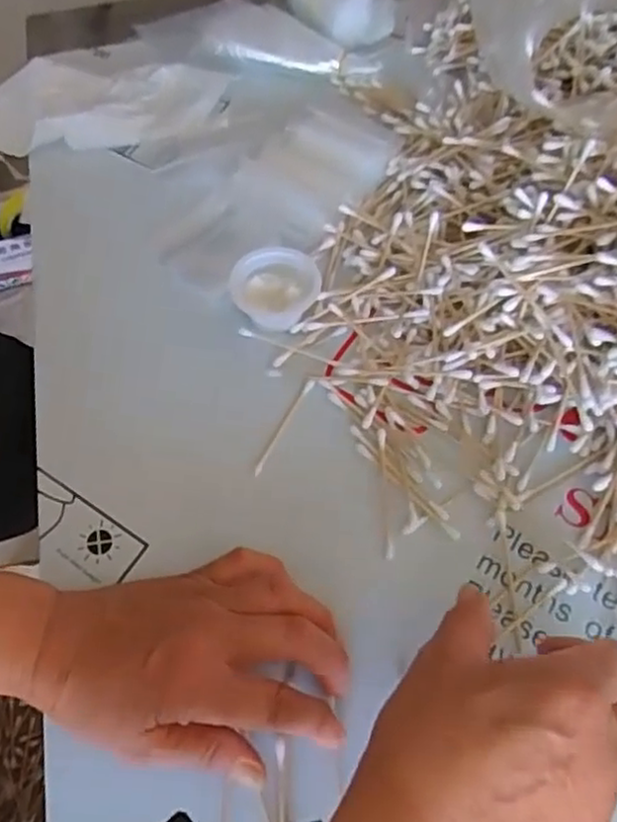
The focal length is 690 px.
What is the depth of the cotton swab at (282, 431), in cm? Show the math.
Opposite edges: (313, 377), (254, 475)
True size ≈ 6.7 cm
Size in the image = √((313 − 254)² + (475 − 377)²) = 114 px
Distance = focal length × true size / size in the image = 690 × 6.7 / 114 = 40.6 cm
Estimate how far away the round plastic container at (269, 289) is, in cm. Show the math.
Opposite edges: (227, 287), (321, 287)
True size ≈ 5.9 cm
Size in the image = 321 − 227 = 94 px
Distance = focal length × true size / size in the image = 690 × 5.9 / 94 = 43.3 cm
